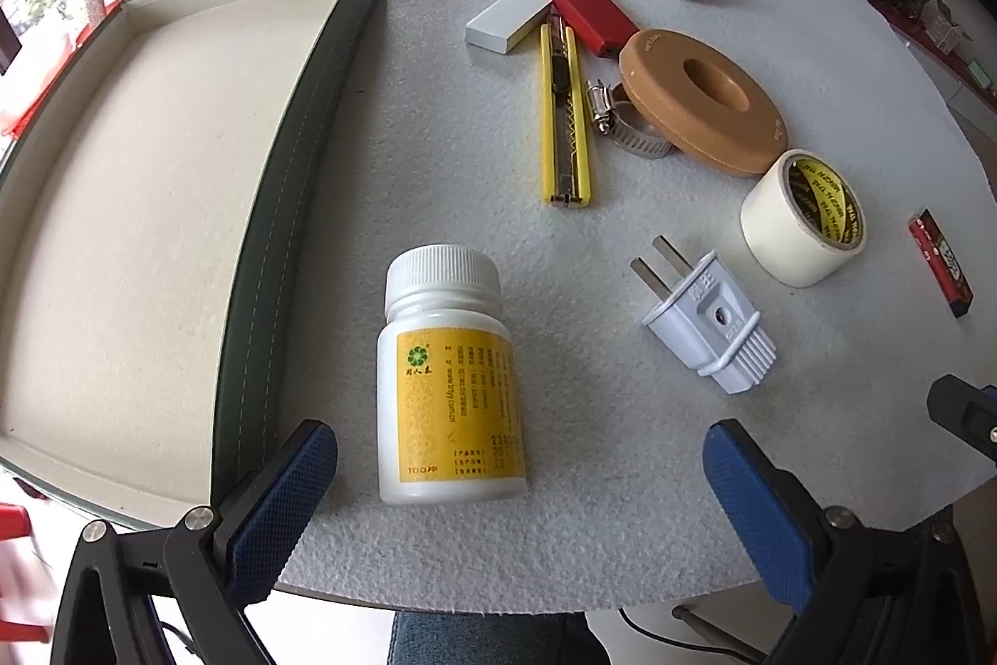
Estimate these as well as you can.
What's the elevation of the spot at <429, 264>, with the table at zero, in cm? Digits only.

3.3

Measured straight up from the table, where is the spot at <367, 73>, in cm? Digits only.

0.0

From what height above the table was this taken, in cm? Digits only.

12.8

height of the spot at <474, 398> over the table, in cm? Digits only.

3.5

